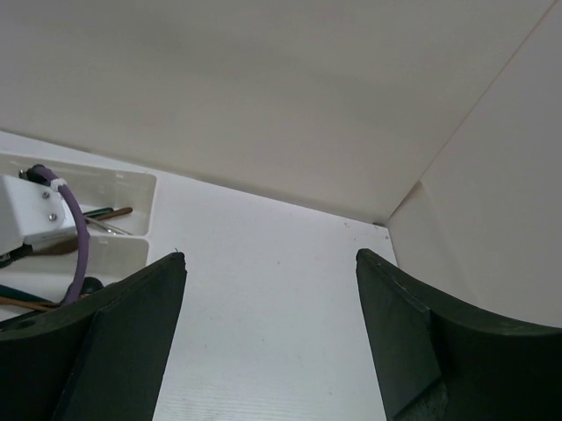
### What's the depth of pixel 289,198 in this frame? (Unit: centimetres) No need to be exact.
77 centimetres.

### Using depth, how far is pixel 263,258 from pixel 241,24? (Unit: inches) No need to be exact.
15 inches.

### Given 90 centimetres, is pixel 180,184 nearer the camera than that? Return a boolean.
True

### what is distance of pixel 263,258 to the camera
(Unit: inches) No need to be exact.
25 inches.

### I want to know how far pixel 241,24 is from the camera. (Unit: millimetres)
519 millimetres.

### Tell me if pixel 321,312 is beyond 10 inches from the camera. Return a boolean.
True

